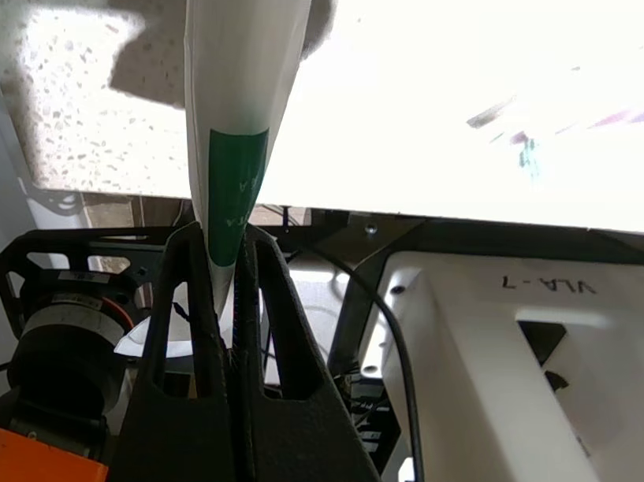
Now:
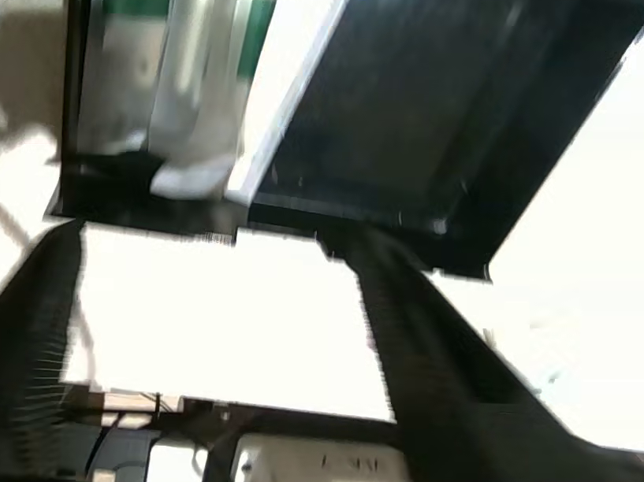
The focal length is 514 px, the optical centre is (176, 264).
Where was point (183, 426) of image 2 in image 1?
[315, 244]
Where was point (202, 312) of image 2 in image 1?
[357, 83]
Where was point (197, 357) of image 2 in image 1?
[346, 154]
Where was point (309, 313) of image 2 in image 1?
[544, 69]
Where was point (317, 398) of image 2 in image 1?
[525, 204]
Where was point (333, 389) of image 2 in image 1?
[556, 191]
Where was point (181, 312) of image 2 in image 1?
[324, 86]
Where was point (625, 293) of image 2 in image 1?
out of view
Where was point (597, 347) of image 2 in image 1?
out of view
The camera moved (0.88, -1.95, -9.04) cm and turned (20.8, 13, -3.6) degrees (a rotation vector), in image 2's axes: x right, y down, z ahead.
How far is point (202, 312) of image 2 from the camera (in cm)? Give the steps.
In image 1: (357, 83)
Lens distortion: small
Corrected for the turn = (357, 83) rotated by (-20.8, -13, 3.6) degrees = (231, 288)
Shift in x = 231 - 202 = 29 px
Pixels from centre = 231 - 176 = 55 px
Depth = (focal length * move right - pixels from centre * move ahead) / shift = (514 * 0.88 - 55 * (-9.04)) / 29 = (452.32 - (-497.2)) / 29 = 949.52 / 29 = 32.7 cm
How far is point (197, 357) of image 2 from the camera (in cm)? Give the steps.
In image 1: (346, 154)
Lens distortion: small
Corrected for the turn = (346, 154) rotated by (-20.8, -13, 3.6) degrees = (222, 351)
Shift in x = 222 - 197 = 25 px
Pixels from centre = 222 - 176 = 46 px
Depth = (focal length * move right - pixels from centre * move ahead) / shift = (514 * 0.88 - 46 * (-9.04)) / 25 = (452.32 - (-415.84)) / 25 = 868.16 / 25 = 34.7 cm
